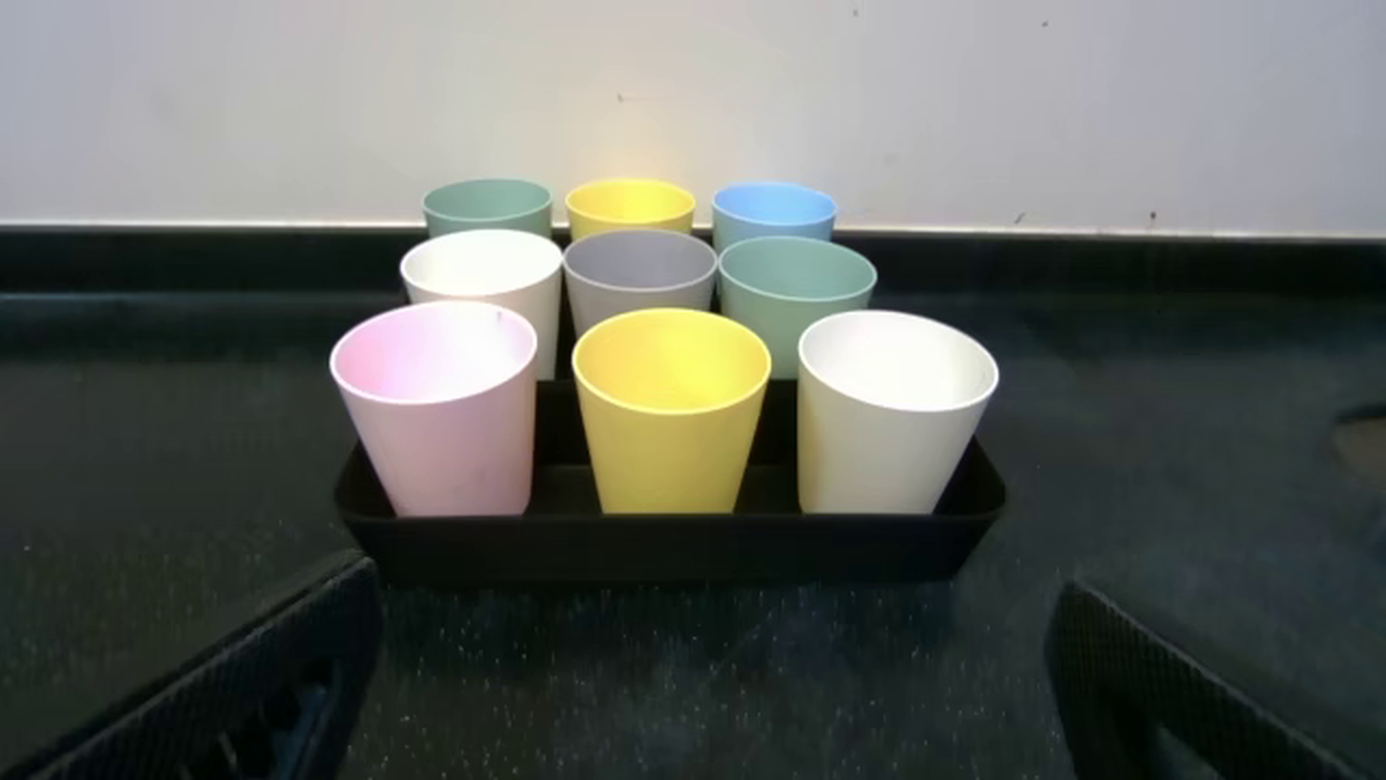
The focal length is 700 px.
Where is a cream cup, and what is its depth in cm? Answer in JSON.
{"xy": [895, 408], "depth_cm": 25.6}
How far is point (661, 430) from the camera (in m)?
0.26
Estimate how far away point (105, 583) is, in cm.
29.1
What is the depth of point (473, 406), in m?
0.25
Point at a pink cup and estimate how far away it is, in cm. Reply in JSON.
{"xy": [436, 404], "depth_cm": 24.4}
